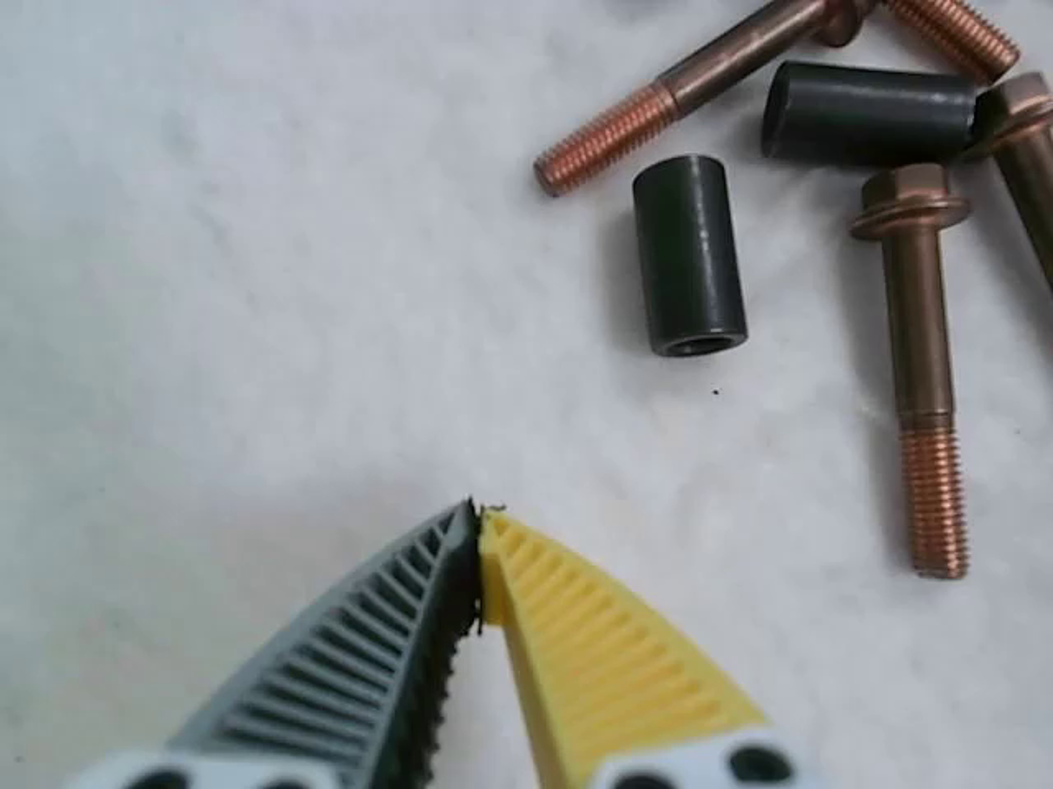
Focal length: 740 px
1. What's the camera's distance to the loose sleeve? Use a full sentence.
Along the camera's viewing axis, the loose sleeve is 137 millimetres out.
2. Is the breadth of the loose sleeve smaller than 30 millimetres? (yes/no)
yes
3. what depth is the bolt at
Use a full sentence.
The depth of the bolt is 137 millimetres.
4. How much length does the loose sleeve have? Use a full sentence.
The span of the loose sleeve along its longest direction is 37 millimetres.
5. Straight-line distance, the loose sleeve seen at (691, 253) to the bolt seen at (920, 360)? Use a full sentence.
distance from the loose sleeve to the bolt is roughly 46 millimetres
